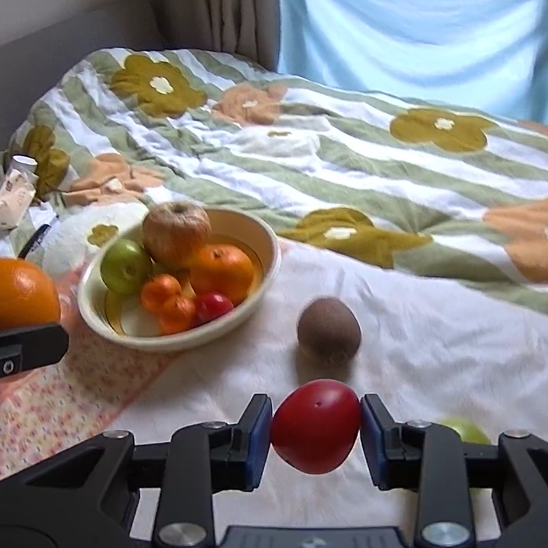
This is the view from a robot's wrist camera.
**Estimate, in the real 3D scene, the distance from the flowered quilt at pixel (545, 220) to the kiwi at pixel (328, 328). Give it in inches. Roughly is fine. Leave out the unit.**
25

**In the real world, how wide is the kiwi in inches? Roughly is fine. Leave out the unit.**
2

